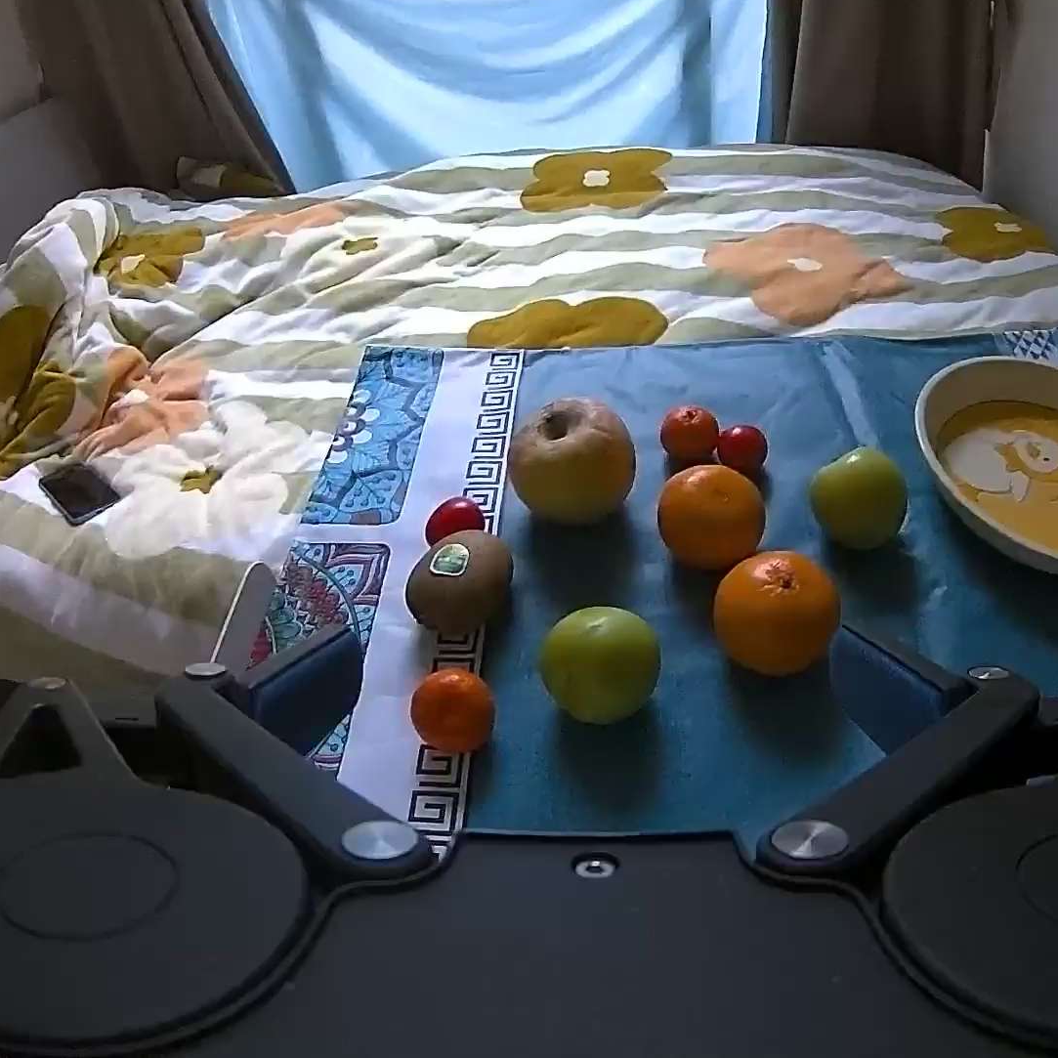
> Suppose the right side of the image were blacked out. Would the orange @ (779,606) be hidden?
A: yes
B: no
A
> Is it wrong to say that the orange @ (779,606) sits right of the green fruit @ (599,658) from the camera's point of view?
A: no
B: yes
A
